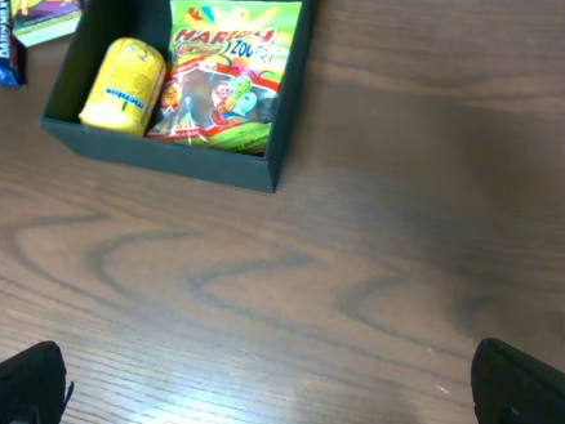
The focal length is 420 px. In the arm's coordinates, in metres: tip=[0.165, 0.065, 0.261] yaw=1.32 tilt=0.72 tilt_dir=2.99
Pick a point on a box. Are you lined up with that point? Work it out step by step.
Box: at (127, 13)
Going straight down, the gripper lands at: (288, 351)
Offset right in the image ~ -0.164 m
Offset up in the image ~ 0.336 m
Image right, in the arm's axes = (cos(yaw), sin(yaw)) = (cos(1.32), sin(1.32)) = (0.248, 0.969)
Image up, in the arm's axes = (-sin(yaw), cos(yaw)) = (-0.969, 0.248)
Move = offset right * image right + offset up * image up = -0.164 * (0.248, 0.969) + 0.336 * (-0.969, 0.248) = (-0.366, -0.076) m
Target = tip + move = (0.165, 0.065) + (-0.366, -0.076) = (-0.201, -0.011) m
Distance to move = sqrt((-0.366)**2 + (-0.076)**2) = 0.374 m
Lined up (within 0.02 m)? 0.374 >= 0.02, so no
